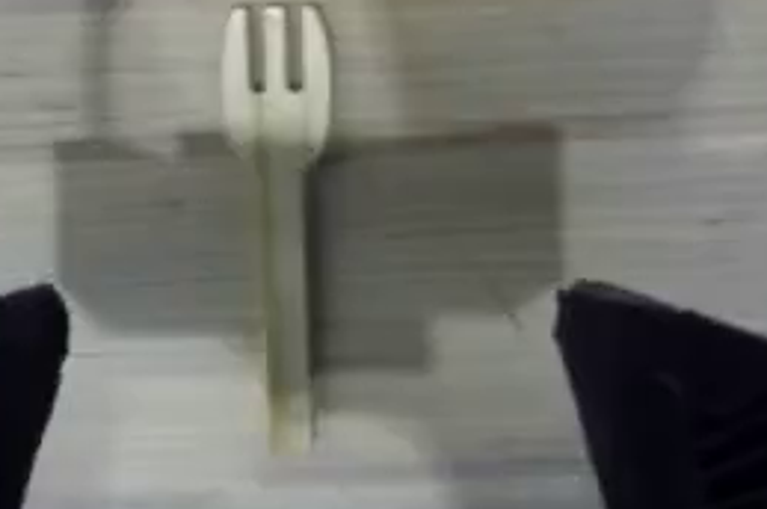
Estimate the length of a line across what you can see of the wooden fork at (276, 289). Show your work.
Actual size ≈ 11.4 cm
Opposite edges: (276, 4), (276, 451)
Size in the image = 451 - 4 = 447 px
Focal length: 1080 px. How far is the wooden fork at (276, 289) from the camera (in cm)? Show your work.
Depth = focal length · actual size / size in the image = 1080 · 11.4 / 447 = 27.5 cm
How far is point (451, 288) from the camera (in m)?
0.264
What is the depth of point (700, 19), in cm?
23.8
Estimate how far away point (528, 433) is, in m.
0.274
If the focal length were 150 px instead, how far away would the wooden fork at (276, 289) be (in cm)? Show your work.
Depth = focal length · actual size / size in the image = 150 · 11.4 / 447 = 3.8 cm
